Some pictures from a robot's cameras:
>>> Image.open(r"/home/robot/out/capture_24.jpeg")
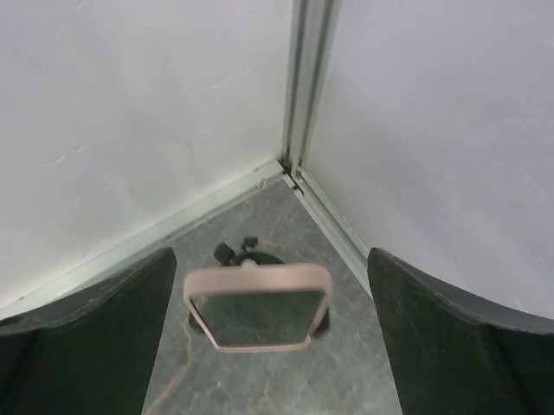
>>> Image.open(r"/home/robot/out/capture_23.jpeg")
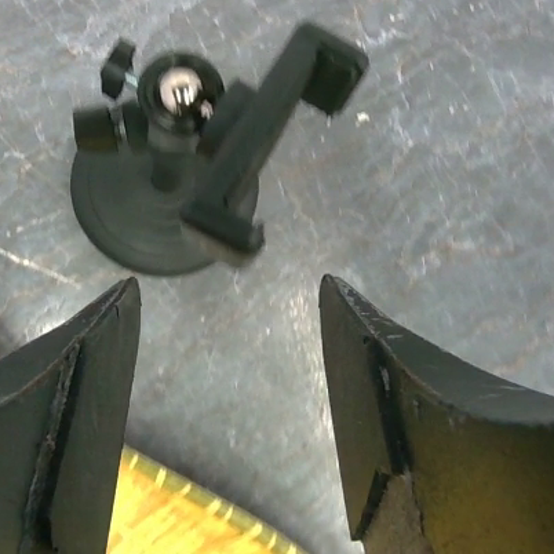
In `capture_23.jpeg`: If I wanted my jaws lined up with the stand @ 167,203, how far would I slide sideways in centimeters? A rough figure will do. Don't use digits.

left by four centimetres

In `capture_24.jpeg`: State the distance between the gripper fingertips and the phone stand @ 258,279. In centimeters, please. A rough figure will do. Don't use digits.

two centimetres

